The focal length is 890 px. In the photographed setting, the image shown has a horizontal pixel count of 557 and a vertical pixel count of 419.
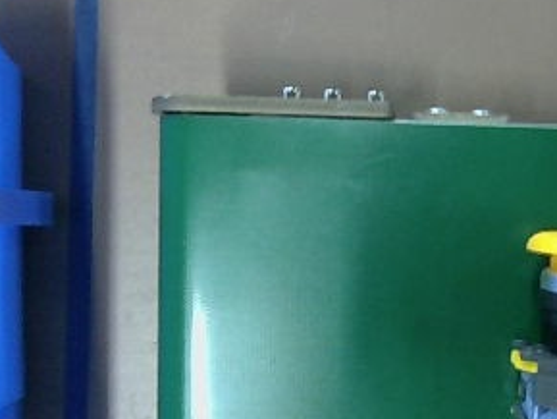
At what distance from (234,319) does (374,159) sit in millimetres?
73

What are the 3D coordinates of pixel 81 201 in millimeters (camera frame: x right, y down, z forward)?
(-80, -3, 384)

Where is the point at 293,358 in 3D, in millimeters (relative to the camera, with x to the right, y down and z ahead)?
(5, 51, 306)

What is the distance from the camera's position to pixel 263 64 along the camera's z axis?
14.74 inches

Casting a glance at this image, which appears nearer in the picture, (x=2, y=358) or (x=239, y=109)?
(x=239, y=109)

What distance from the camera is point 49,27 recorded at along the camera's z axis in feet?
1.267

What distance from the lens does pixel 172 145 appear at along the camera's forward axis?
0.309 metres

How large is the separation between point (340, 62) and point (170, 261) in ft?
0.380

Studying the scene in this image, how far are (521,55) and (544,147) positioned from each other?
7.9cm

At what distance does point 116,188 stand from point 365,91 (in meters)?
0.110

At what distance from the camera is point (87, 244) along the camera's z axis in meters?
0.383

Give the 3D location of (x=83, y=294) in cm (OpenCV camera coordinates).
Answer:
(-8.0, 3.6, 38.3)

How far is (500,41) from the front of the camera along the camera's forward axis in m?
0.362

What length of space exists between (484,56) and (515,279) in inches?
4.26

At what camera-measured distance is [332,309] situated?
304mm

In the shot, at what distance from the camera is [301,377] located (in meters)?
0.305

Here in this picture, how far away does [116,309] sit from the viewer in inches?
15.03

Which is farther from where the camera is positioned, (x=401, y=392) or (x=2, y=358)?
(x=2, y=358)

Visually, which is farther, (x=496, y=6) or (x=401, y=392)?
(x=496, y=6)

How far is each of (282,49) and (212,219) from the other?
9.8 centimetres

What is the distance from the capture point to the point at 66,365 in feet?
1.261
